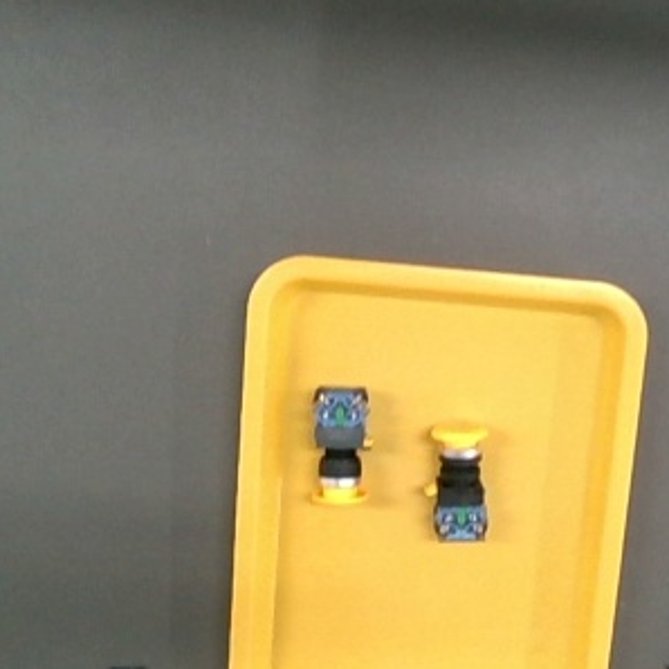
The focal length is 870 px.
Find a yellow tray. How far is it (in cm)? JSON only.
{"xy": [380, 629], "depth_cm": 62.9}
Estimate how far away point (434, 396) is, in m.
0.61
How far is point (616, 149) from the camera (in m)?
0.59
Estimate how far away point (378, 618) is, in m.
0.63
